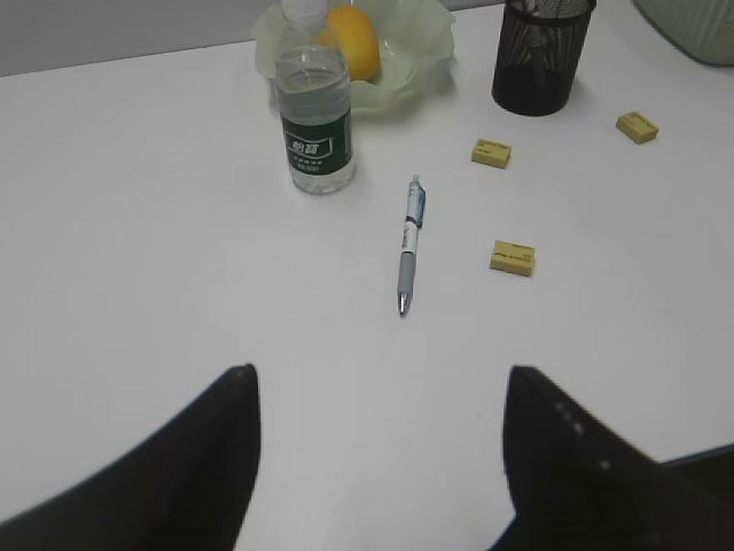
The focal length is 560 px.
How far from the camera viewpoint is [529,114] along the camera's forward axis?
0.568 meters

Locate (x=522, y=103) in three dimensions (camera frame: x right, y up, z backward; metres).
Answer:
(0.154, 0.150, -0.562)

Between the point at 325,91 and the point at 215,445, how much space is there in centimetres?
36.7

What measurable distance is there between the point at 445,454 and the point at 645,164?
334 millimetres

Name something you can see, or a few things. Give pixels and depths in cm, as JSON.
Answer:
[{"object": "blue pen", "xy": [410, 246], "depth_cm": 45.2}]

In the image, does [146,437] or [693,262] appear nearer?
[146,437]

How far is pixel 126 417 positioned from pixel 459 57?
50.0 cm

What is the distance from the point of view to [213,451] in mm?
92

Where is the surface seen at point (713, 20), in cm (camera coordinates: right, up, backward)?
(35.1, 23.8, -57.4)

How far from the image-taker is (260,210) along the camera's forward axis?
1.626 feet

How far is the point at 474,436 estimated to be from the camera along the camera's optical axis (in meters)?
0.360

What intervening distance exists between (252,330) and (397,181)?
192mm

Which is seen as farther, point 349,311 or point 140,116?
point 140,116

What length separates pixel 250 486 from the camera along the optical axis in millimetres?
114

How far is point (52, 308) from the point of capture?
0.434 meters

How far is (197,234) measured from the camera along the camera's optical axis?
0.479 meters

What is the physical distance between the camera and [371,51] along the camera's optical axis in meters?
0.581

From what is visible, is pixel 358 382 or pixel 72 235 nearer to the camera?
pixel 358 382
